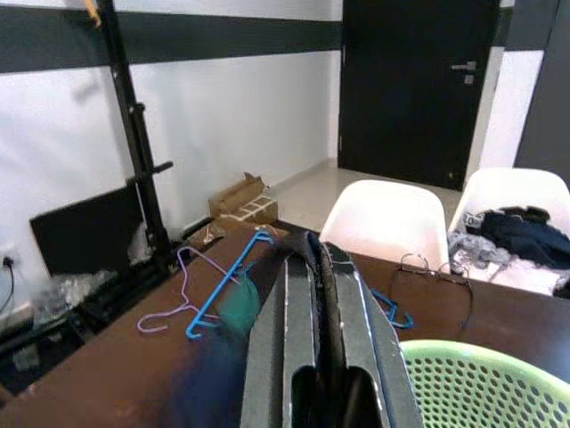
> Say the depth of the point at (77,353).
Somewhere near 61.5 cm.
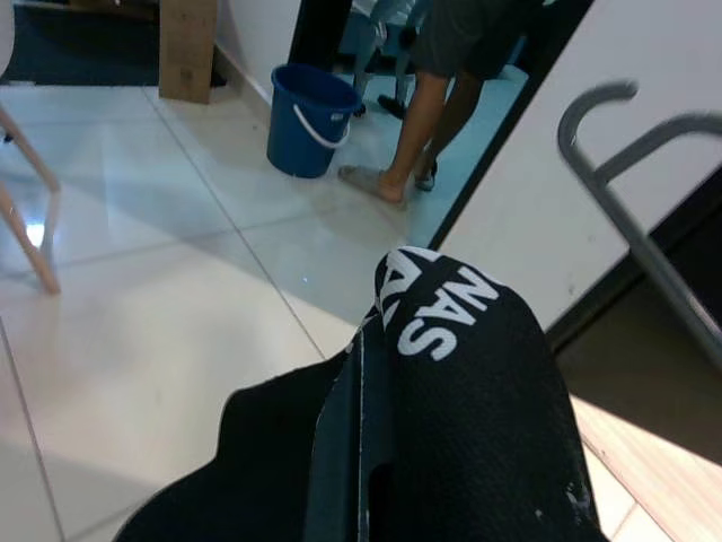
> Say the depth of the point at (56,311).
Somewhere near 95.3 cm.
